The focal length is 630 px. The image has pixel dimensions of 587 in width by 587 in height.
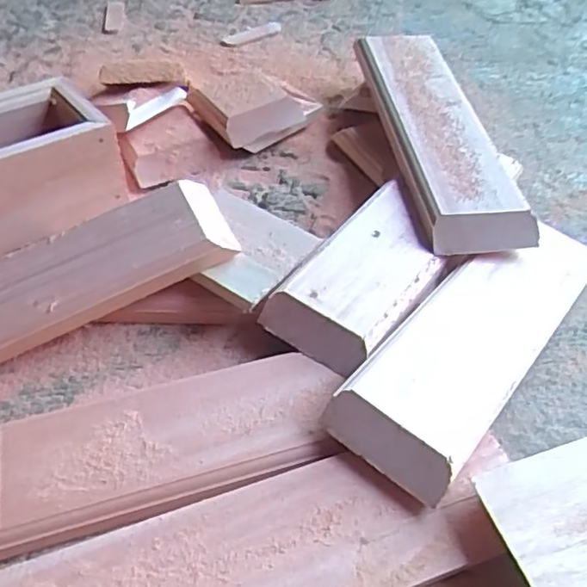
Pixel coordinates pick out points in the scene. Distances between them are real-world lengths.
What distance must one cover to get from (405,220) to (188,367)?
0.27 meters

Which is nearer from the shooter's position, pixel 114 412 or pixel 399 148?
pixel 114 412

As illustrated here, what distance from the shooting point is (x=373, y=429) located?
1.606 ft

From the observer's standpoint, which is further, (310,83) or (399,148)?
(310,83)

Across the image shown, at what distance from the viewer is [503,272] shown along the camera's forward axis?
24.63 inches

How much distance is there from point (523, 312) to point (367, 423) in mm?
212

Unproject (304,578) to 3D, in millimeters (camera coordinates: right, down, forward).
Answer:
(8, 202, 444)

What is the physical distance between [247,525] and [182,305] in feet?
0.77

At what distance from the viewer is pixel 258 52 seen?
1005 mm

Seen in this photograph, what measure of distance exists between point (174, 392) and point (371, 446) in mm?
179

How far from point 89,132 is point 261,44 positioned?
460 mm

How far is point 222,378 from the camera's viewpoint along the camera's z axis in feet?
1.83

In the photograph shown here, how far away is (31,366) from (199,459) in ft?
0.69

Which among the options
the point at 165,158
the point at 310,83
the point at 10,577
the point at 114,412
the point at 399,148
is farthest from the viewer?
the point at 310,83

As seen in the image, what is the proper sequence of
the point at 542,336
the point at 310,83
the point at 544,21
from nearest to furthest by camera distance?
the point at 542,336
the point at 310,83
the point at 544,21

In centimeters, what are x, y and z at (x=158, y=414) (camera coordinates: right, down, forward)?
(-11.4, 10.2, 52.9)

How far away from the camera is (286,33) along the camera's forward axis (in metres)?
1.06

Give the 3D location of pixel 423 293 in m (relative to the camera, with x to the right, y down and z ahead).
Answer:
(0.123, 0.000, 0.596)

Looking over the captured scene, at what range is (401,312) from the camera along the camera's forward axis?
0.58m

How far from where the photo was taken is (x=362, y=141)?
2.656ft

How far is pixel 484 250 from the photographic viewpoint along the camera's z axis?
24.81 inches

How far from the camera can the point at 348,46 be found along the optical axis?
99.2 cm
